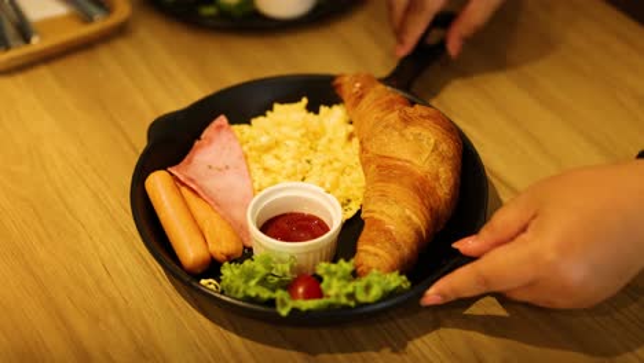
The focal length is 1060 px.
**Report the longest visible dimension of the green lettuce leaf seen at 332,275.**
4.6in

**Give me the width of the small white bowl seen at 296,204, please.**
2.6in

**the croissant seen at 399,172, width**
2.6in

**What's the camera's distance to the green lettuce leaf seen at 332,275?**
26.0in

